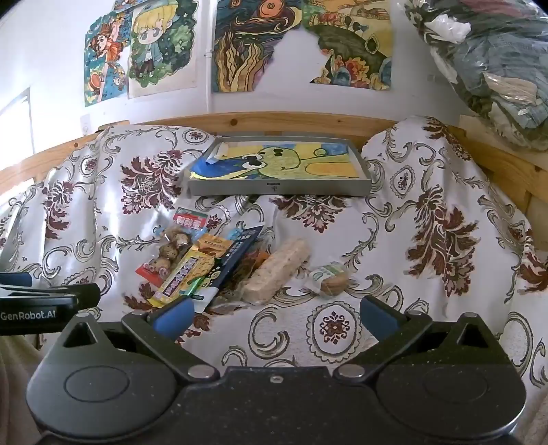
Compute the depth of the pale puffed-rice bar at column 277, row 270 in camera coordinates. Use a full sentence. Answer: In camera coordinates, the pale puffed-rice bar at column 277, row 270 has a depth of 33.3 centimetres.
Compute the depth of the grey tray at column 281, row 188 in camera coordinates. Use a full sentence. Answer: In camera coordinates, the grey tray at column 281, row 188 has a depth of 46.4 centimetres.
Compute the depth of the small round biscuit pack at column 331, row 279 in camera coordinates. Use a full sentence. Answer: In camera coordinates, the small round biscuit pack at column 331, row 279 has a depth of 30.9 centimetres.
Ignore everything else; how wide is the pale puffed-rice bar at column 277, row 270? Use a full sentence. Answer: For the pale puffed-rice bar at column 277, row 270, the width is 4.1 centimetres.
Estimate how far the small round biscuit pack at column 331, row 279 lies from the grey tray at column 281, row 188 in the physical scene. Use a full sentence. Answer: The vector from the grey tray at column 281, row 188 to the small round biscuit pack at column 331, row 279 has a length of 21.7 centimetres.
